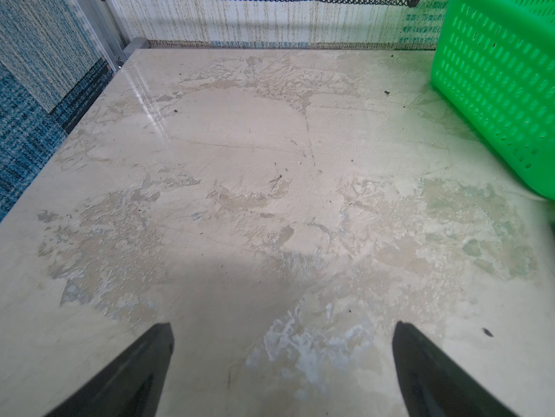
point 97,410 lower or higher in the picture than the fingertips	lower
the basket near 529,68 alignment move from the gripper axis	18.5 cm right and 9.3 cm up
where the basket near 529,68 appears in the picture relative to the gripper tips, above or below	above
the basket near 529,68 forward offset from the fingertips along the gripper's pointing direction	13.8 cm
